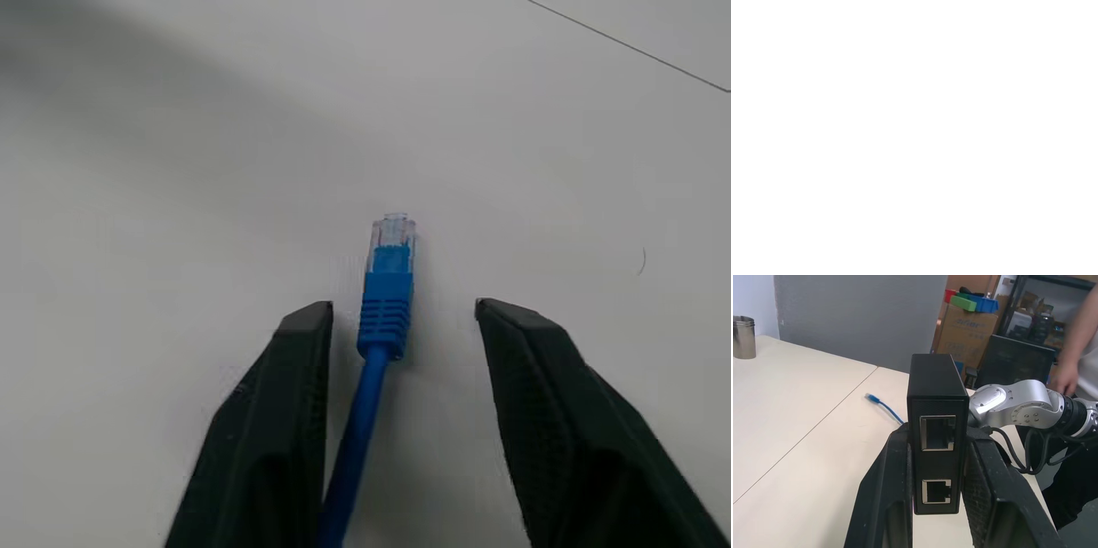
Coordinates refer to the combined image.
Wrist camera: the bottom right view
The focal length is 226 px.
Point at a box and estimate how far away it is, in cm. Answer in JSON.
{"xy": [935, 389], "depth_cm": 7.8}
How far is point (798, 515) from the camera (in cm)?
24.6
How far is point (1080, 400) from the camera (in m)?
0.34
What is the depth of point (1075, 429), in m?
0.33
